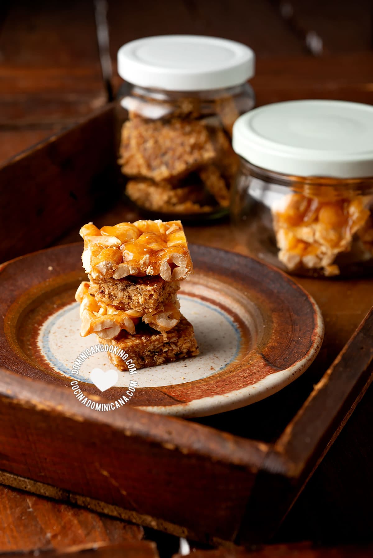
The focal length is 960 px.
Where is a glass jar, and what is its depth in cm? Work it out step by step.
Pixel: (181, 122)
Edge pixels: (173, 218), (188, 37)
Apparent span = sqrt((188 - 173)^2 + (218 - 37)^2) = 182 px
Real span ≈ 10.5 cm
Depth = focal length * real span / apparent span = 960 * 10.5 / 182 = 55.4 cm
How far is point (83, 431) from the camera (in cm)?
33.8
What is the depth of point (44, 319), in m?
0.448
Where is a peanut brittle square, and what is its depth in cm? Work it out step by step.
Pixel: (137, 250)
Edge pixels: (84, 249), (188, 251)
Apparent span = sqrt((188 - 84)^2 + (251 - 249)^2) = 104 px
Real span ≈ 4.4 cm
Depth = focal length * real span / apparent span = 960 * 4.4 / 104 = 40.6 cm
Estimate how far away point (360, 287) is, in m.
0.507
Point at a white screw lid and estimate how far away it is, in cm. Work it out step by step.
Pixel: (186, 63)
Edge pixels: (117, 60), (254, 63)
Apparent span = sqrt((254 - 117)^2 + (63 - 60)^2) = 137 px
Real span ≈ 7.8 cm
Depth = focal length * real span / apparent span = 960 * 7.8 / 137 = 54.7 cm
